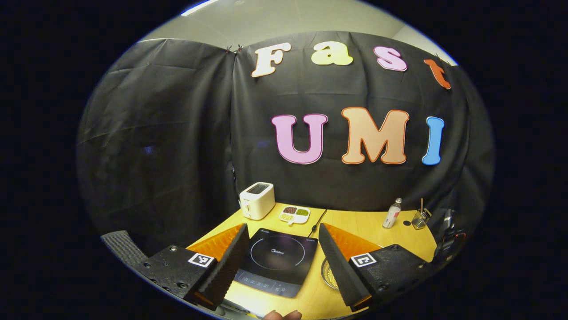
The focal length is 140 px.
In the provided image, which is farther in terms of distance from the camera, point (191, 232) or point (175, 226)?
point (191, 232)

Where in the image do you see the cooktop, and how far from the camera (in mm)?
[277, 262], 361 mm

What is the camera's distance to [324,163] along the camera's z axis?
681mm

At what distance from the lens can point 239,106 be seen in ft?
2.591

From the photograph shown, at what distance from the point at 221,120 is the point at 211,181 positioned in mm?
430

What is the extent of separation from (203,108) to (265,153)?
48.0 cm

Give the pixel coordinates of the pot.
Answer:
[329,273]

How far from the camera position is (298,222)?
0.634 meters

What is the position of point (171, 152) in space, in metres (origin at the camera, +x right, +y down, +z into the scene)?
(-0.554, -0.059, 0.530)

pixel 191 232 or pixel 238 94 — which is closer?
pixel 191 232

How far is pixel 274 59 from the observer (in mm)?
614

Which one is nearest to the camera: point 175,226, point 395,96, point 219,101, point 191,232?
point 395,96

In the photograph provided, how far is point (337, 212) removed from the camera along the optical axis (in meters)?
0.699

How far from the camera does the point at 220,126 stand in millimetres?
780

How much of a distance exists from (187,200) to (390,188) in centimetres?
108.2

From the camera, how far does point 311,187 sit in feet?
2.472

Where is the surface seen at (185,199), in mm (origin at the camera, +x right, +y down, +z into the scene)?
(-533, 222, 600)

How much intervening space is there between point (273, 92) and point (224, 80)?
0.389m

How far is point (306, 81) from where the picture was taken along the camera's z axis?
0.589 meters
